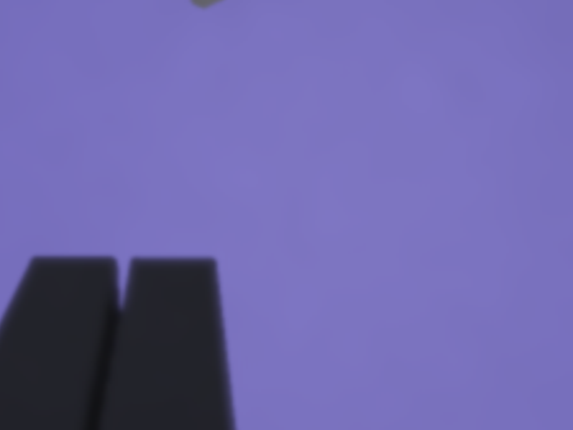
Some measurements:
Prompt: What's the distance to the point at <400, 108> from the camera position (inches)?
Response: 6.8in

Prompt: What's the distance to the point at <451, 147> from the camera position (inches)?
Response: 6.9in

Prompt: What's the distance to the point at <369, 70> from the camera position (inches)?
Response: 6.6in

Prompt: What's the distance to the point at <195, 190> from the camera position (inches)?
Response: 7.0in

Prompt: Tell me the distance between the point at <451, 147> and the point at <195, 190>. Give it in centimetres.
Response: 4.6cm

